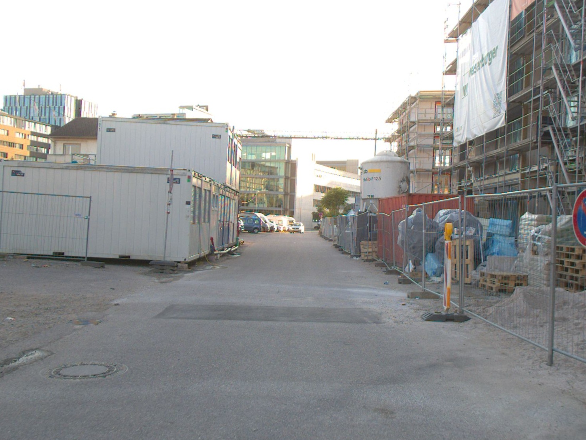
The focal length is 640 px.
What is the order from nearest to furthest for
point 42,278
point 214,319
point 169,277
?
point 214,319
point 42,278
point 169,277

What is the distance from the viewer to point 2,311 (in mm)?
10014

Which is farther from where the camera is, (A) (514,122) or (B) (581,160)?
(A) (514,122)

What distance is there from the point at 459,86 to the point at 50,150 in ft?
186

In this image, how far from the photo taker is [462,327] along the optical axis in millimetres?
9765

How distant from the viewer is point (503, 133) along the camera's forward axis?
31.3m

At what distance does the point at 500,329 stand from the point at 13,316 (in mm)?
7333

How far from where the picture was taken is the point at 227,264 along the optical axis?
2433cm

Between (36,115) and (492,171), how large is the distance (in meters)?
21.5

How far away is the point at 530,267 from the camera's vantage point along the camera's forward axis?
1557 cm

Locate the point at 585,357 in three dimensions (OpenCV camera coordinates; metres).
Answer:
(3.12, 1.40, 6.72)

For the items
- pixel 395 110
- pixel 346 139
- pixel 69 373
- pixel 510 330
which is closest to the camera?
pixel 69 373

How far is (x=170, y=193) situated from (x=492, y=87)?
1755 cm

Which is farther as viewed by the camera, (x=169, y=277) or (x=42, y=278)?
(x=169, y=277)

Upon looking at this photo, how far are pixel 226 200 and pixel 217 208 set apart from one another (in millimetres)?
3189

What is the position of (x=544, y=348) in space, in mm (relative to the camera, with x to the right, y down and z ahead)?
(3042, 1477, 7625)

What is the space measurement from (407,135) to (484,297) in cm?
4141

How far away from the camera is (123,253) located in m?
20.3

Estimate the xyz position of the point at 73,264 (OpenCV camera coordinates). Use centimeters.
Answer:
(-678, 129, 1999)

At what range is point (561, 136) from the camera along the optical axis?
2324 cm

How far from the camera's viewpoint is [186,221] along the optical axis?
20258 mm

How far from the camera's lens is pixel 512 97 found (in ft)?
89.9

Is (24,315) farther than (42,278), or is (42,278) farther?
(42,278)
